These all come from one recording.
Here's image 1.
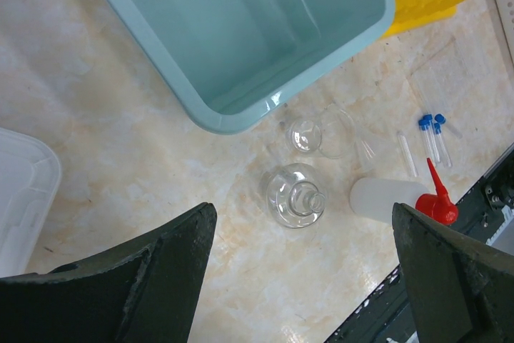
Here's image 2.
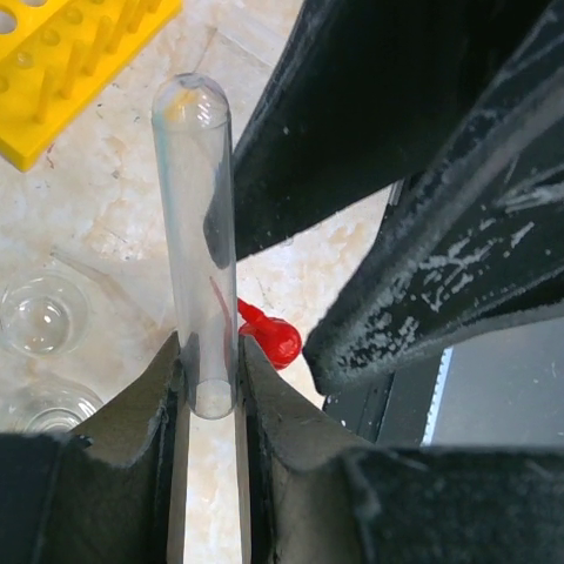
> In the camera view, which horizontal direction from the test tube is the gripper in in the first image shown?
left
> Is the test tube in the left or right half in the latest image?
left
